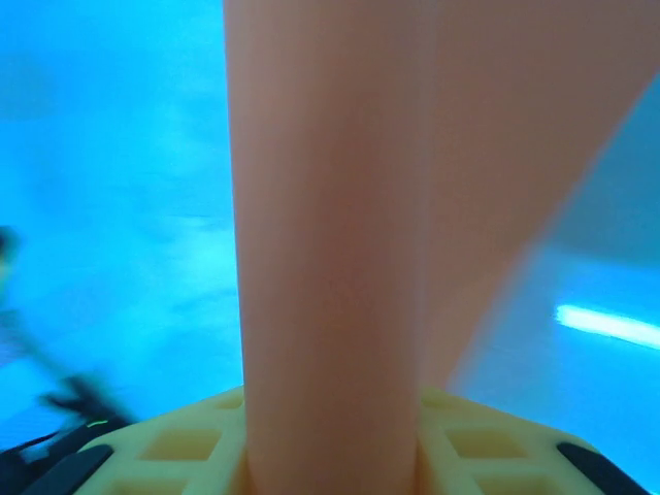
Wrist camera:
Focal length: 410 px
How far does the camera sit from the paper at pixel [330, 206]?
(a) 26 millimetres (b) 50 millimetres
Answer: (b) 50 millimetres
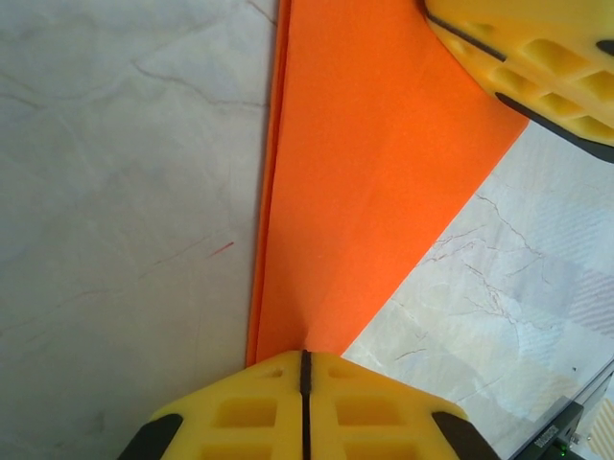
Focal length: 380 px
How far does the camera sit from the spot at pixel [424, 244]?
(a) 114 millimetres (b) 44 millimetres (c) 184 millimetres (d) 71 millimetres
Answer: (a) 114 millimetres
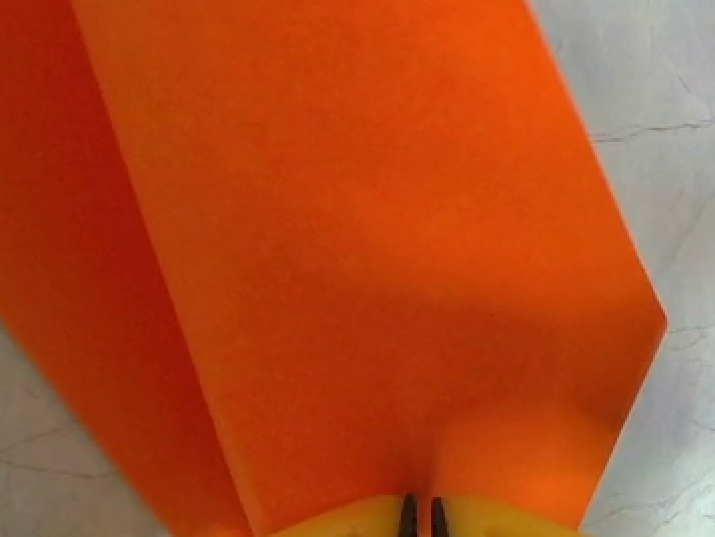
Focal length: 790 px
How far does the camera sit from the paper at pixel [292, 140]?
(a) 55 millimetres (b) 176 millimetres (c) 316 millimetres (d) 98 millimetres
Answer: (d) 98 millimetres
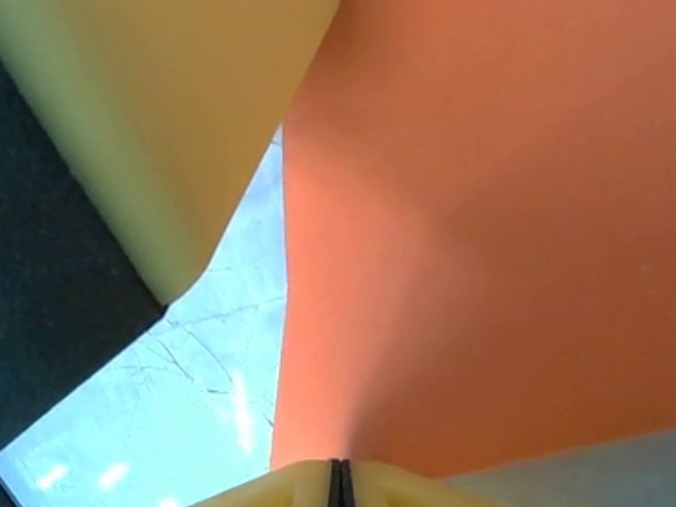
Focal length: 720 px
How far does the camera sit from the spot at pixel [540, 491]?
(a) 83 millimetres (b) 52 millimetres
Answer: (a) 83 millimetres
